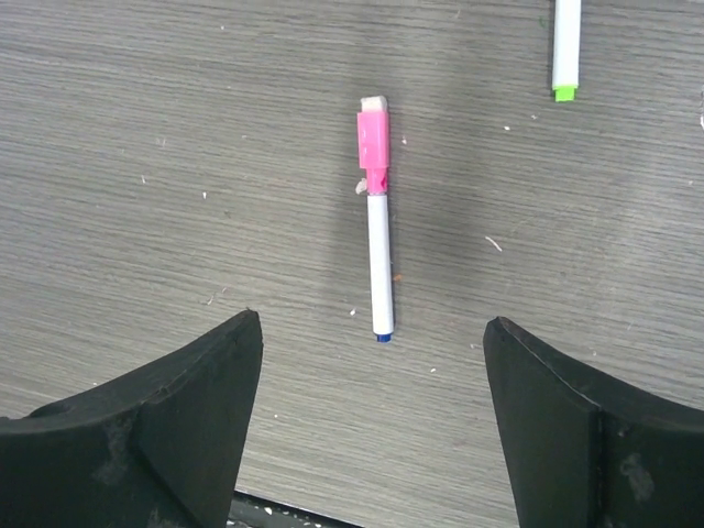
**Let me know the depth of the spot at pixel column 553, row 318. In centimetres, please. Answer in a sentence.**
The spot at pixel column 553, row 318 appears at a camera distance of 21 cm.

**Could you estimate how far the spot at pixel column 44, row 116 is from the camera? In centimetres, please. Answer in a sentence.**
The range from the camera to the spot at pixel column 44, row 116 is 26 cm.

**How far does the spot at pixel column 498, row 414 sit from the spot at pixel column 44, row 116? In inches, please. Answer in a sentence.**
From the spot at pixel column 44, row 116 to the spot at pixel column 498, row 414 it is 10 in.

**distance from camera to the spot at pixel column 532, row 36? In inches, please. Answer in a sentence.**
Looking through the camera, the spot at pixel column 532, row 36 is about 8 in away.

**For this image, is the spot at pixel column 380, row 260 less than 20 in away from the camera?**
Yes

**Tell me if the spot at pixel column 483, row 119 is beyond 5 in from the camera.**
Yes

